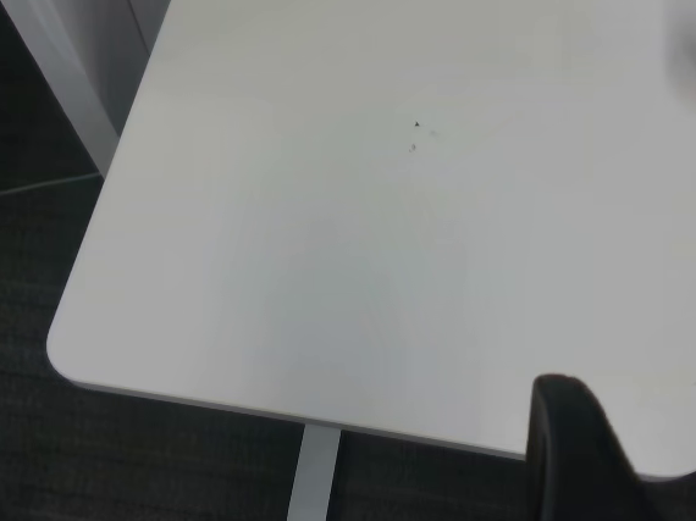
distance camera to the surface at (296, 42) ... 61.0 cm
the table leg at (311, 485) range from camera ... 135.2 cm
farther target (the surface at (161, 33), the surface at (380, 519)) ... The surface at (380, 519)
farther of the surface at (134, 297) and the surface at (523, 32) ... The surface at (523, 32)
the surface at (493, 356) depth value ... 49.0 cm
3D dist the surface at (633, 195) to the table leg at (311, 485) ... 96.8 cm
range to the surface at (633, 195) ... 53.9 cm
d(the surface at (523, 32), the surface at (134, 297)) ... 36.8 cm
